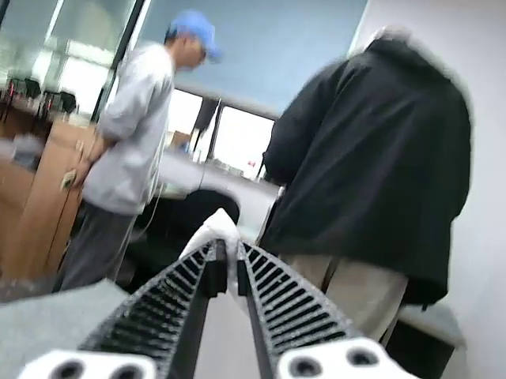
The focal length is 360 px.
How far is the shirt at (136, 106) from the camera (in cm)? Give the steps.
Real size ~ 54.7 cm
Opposite edges: (114, 211), (150, 44)
Size in pixels = sqrt((150 - 114)**2 + (211 - 44)**2) = 171 px
Distance from the camera = focal length * real size / size in pixels = 360 * 54.7 / 171 = 115.2 cm
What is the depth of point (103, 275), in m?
1.223
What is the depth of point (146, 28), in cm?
201.9
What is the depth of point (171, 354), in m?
0.080
